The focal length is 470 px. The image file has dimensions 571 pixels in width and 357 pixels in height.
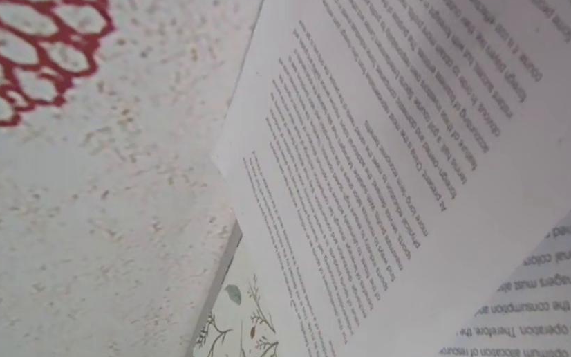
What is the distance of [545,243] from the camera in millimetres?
120

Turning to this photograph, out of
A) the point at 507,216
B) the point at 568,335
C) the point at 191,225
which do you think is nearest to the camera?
the point at 568,335

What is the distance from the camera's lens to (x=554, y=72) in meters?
0.12

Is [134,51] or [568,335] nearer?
[568,335]

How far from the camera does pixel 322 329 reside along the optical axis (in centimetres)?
22.9

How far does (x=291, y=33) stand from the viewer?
267mm

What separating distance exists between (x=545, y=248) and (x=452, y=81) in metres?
0.07

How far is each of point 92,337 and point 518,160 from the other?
0.42 m

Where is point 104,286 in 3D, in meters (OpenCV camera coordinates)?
(-0.136, 0.083, 0.414)

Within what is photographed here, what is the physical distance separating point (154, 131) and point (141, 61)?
4.7cm

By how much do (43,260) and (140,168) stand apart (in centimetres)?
10.0

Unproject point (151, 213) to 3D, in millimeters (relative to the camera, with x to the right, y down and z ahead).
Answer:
(-91, 26, 373)

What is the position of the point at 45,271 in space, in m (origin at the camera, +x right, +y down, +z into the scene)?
(-0.164, 0.065, 0.386)

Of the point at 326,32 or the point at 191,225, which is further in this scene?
the point at 191,225

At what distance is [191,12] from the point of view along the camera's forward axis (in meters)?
0.28

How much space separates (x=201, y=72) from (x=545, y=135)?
227mm

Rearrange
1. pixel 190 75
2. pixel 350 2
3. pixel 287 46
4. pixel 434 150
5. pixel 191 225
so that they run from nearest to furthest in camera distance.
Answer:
pixel 434 150 → pixel 350 2 → pixel 287 46 → pixel 190 75 → pixel 191 225

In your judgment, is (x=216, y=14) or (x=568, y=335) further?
(x=216, y=14)

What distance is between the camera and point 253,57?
30.4 centimetres

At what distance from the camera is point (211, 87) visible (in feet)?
1.04

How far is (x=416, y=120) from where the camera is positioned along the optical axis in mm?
174

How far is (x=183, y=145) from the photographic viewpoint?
13.42 inches

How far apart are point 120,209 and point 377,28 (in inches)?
9.36
